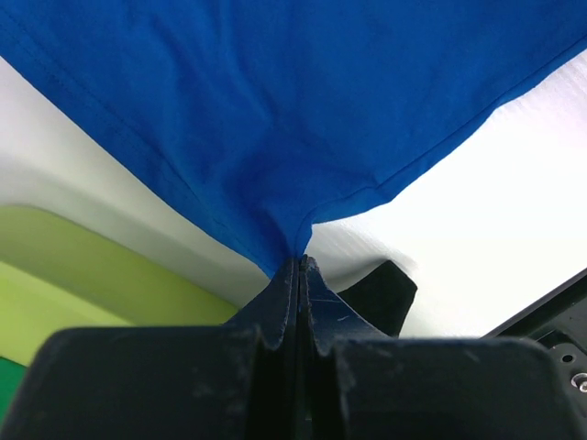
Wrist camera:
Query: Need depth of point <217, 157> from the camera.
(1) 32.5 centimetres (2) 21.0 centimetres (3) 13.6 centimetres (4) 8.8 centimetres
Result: (2)
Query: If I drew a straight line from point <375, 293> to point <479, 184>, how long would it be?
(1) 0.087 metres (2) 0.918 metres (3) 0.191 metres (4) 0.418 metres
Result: (1)
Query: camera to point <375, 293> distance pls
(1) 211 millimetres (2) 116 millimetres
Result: (1)
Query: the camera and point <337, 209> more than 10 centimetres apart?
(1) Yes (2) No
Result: (1)
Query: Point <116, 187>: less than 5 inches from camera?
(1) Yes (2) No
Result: (2)
